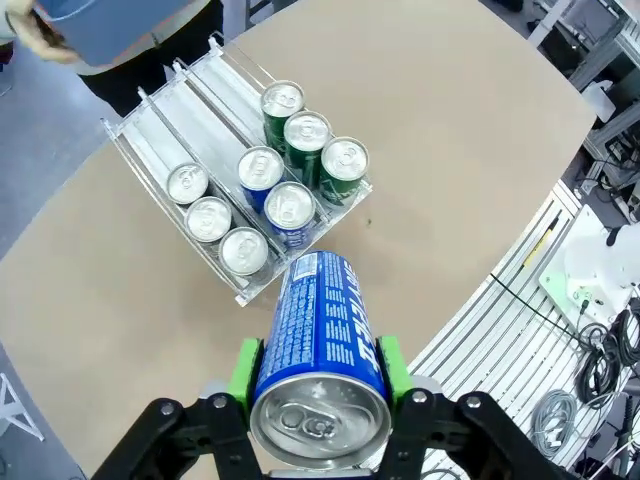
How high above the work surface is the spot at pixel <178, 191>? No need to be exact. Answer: It's 5 inches up.
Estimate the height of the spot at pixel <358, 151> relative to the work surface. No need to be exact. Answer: Its height is 6 inches.
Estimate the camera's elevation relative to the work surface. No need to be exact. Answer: The camera is at 20 inches.
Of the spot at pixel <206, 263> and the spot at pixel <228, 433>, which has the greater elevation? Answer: The spot at pixel <228, 433> is higher.
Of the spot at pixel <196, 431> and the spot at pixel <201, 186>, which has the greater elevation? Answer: The spot at pixel <196, 431> is higher.
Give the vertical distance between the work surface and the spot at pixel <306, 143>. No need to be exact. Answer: Its height is 6 inches.
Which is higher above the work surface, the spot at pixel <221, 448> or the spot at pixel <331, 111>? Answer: The spot at pixel <221, 448> is higher.
